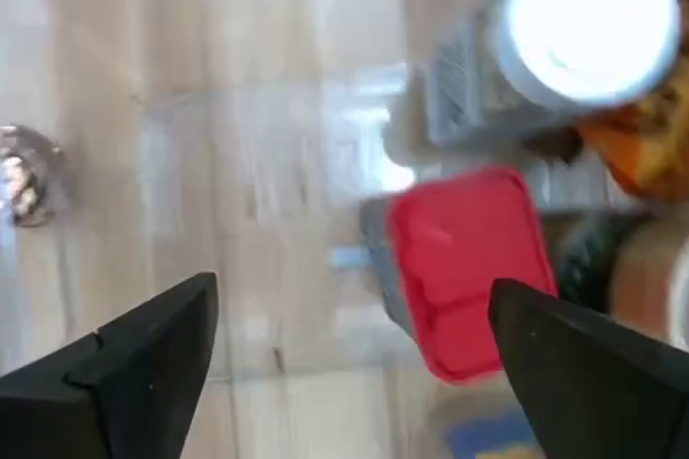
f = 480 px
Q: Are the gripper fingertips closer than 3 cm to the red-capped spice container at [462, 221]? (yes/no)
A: No.
